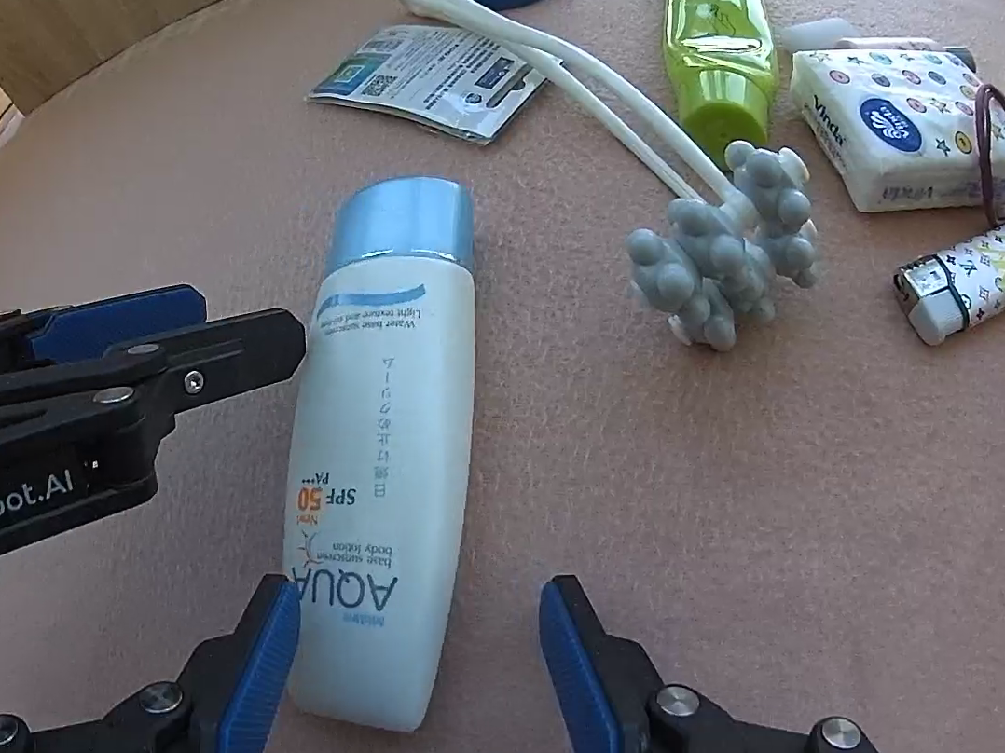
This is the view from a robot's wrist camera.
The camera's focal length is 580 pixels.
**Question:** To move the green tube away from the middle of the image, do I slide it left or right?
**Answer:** right

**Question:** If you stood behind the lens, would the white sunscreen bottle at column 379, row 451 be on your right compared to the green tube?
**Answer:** no

